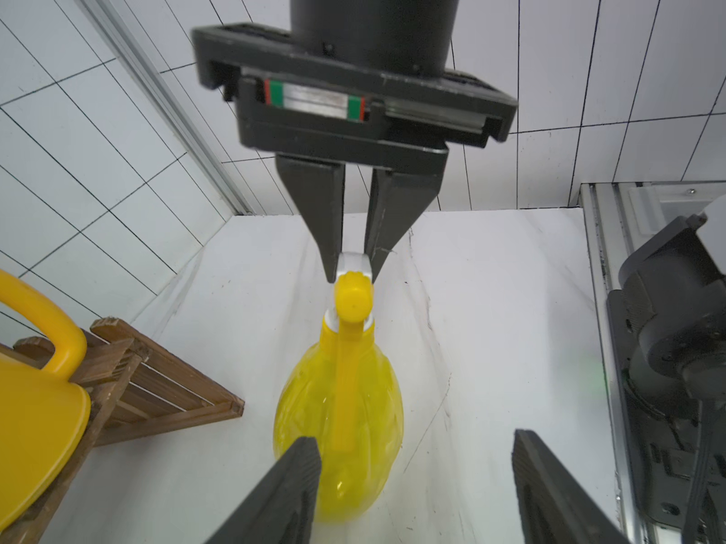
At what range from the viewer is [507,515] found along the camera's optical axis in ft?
0.721

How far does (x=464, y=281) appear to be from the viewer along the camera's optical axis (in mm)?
371

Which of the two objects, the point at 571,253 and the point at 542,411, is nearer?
the point at 542,411

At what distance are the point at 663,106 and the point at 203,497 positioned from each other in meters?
0.650

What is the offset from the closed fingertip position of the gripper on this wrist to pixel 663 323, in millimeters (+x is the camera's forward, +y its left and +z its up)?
(61, -160, 22)

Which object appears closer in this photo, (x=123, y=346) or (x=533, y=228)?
(x=123, y=346)

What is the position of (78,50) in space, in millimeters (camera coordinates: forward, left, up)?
(532, 430, 317)

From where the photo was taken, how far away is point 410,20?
78mm

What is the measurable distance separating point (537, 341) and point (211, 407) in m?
0.350

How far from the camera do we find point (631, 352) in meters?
0.244

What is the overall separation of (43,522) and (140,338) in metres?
0.108

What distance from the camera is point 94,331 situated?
0.864 ft

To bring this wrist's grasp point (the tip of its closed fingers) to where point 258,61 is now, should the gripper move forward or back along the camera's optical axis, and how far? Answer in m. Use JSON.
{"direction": "back", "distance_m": 0.017}

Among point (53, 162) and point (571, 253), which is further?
point (53, 162)

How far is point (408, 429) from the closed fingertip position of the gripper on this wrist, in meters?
0.212

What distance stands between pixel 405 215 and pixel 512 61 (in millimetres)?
374

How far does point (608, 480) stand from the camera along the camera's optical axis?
20.9cm

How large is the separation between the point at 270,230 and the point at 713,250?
57.7 cm

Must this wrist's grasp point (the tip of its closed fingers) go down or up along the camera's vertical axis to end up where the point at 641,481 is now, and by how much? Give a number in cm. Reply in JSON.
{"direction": "down", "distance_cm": 9.2}

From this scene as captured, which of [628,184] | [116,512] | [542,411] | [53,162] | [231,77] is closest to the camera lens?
[231,77]

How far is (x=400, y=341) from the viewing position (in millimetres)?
348

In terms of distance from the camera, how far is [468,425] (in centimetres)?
26.9

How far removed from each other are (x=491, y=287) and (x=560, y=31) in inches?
11.44

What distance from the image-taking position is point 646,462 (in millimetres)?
200

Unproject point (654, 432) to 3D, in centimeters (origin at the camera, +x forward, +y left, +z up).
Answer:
(20.8, -22.5, -11.7)

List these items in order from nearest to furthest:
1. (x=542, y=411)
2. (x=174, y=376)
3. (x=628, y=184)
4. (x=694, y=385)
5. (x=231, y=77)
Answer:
(x=231, y=77) < (x=694, y=385) < (x=542, y=411) < (x=174, y=376) < (x=628, y=184)

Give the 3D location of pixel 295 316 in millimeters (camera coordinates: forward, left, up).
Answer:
(428, 87, -57)
